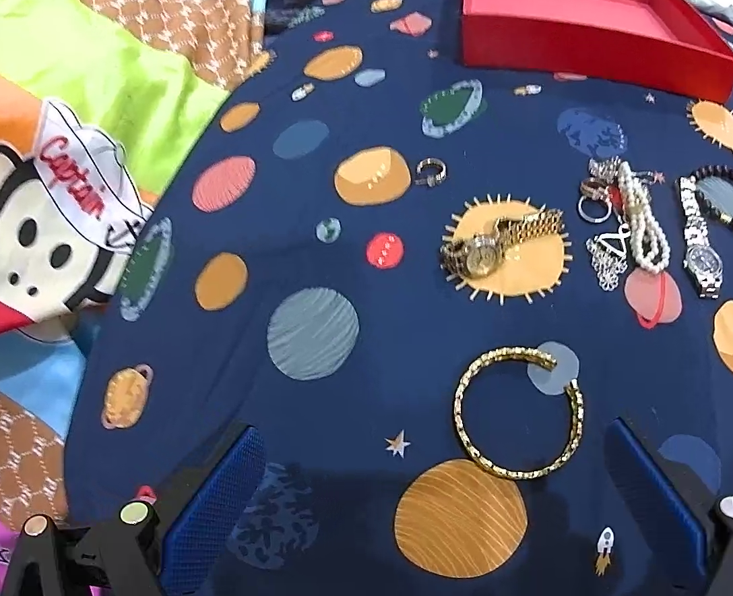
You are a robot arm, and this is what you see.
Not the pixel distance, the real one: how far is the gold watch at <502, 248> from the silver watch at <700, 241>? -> roughly 127 mm
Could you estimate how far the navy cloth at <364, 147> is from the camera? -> roughly 263 mm
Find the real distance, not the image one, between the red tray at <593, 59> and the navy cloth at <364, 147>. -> roughly 195 mm
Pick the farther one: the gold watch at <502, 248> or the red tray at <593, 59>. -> the red tray
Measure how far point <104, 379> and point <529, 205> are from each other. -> roughly 277 mm
